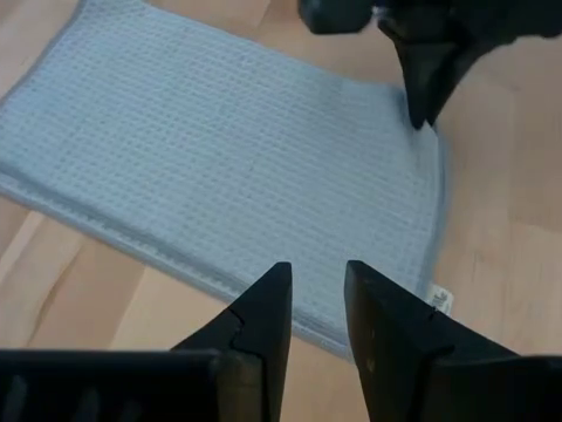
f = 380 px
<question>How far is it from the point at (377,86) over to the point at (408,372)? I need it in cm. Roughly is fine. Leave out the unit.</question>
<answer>29</answer>
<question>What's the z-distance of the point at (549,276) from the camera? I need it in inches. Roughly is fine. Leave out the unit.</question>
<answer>10</answer>
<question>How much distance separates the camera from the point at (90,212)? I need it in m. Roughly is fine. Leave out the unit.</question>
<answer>0.26</answer>
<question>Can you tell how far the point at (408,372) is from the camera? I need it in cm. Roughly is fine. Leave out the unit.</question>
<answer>6</answer>
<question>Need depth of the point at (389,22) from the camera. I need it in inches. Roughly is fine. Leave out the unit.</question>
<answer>9</answer>
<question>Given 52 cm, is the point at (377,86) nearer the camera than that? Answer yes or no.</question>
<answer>yes</answer>
